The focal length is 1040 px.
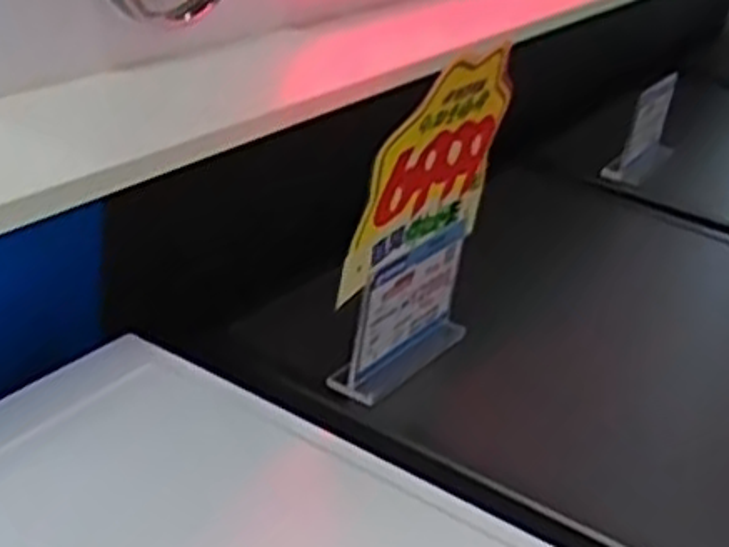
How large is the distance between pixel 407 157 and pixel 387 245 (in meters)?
0.071

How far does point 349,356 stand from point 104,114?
0.264 metres

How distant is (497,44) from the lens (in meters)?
0.742

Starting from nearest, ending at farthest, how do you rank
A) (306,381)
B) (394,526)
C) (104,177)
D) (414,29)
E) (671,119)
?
(394,526) < (104,177) < (306,381) < (414,29) < (671,119)

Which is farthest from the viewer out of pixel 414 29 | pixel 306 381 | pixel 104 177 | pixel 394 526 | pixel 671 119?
pixel 671 119

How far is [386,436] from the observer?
0.775 m

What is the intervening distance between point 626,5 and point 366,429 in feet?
2.739

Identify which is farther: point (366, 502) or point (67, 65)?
point (67, 65)

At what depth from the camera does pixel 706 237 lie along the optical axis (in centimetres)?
122.0

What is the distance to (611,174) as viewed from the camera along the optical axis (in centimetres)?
133.8

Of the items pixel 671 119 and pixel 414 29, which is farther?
pixel 671 119

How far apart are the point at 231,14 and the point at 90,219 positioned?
227mm

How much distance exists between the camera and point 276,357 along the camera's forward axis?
822 mm

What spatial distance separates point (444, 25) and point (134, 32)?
18.47 inches

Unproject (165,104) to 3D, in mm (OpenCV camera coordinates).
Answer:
(-163, -139, 856)

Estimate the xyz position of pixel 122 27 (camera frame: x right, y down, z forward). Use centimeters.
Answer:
(-17.9, -18.2, 76.7)

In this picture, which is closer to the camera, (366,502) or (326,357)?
(366,502)

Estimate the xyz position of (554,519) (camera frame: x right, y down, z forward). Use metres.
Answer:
(0.128, 0.166, 0.705)

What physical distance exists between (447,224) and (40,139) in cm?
32.1

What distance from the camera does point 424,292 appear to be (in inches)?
33.69

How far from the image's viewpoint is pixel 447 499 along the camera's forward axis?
647 mm

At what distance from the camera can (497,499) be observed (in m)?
0.712

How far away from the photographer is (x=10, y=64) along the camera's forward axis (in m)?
0.706
